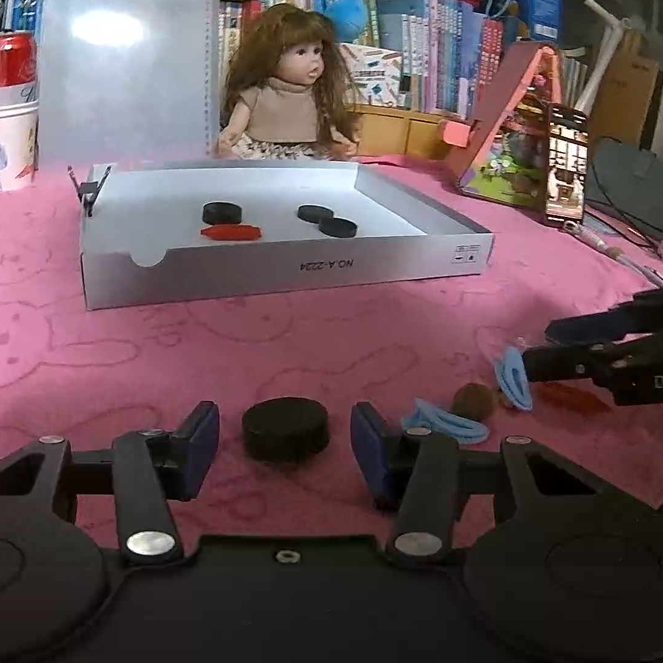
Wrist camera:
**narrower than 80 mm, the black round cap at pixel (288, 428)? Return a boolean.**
true

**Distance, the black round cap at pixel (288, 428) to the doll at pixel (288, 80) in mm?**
481 mm

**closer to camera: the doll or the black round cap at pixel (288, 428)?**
the black round cap

